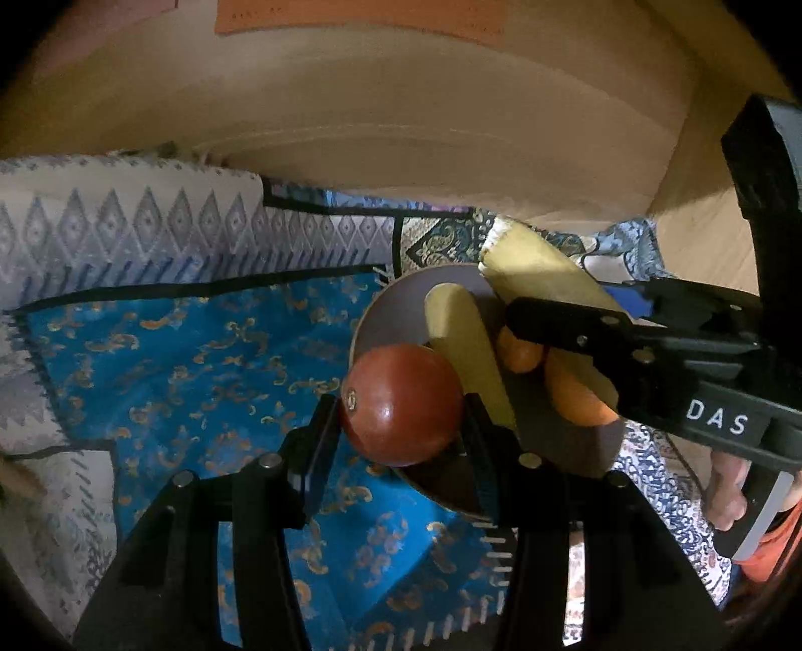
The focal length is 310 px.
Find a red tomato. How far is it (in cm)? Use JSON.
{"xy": [402, 392], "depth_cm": 10.0}
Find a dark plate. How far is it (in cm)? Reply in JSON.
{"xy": [394, 317], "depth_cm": 20.6}
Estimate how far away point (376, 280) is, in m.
0.241
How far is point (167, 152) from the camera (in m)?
0.139
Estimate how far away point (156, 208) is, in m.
0.089
